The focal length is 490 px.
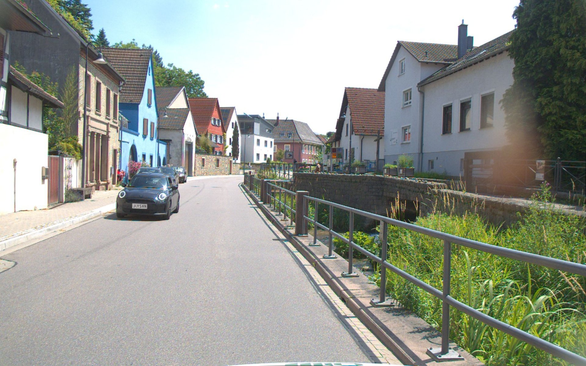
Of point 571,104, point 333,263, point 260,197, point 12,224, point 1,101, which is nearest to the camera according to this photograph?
point 333,263

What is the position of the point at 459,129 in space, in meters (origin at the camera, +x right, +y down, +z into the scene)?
(9.78, -2.90, 29.80)

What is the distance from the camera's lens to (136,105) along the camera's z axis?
1657 inches

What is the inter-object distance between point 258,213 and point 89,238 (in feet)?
30.8

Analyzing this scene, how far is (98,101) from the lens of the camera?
2821 centimetres

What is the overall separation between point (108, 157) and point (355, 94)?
30.4m

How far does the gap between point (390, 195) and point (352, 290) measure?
12.3 m

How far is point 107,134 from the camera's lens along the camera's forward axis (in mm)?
30025

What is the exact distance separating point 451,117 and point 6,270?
2743 cm

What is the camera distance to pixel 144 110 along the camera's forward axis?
44.6 m

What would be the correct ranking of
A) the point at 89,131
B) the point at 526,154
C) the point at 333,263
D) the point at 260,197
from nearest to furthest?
1. the point at 333,263
2. the point at 526,154
3. the point at 89,131
4. the point at 260,197

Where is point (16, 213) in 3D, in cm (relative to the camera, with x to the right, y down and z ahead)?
(-840, 95, 1472)

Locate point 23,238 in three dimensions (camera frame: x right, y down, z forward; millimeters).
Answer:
(-5887, 1194, 10591)

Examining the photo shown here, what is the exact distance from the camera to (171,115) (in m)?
60.7

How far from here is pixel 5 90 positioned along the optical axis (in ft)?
46.6

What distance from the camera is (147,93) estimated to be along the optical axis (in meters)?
45.9

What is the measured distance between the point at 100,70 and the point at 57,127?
23.0ft

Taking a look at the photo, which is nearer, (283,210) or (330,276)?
(330,276)

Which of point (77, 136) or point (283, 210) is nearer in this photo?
point (283, 210)

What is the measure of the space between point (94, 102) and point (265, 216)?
13340 mm

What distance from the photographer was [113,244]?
10.8m

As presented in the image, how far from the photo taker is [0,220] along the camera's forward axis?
1285 centimetres

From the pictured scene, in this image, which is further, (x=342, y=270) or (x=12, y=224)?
(x=12, y=224)
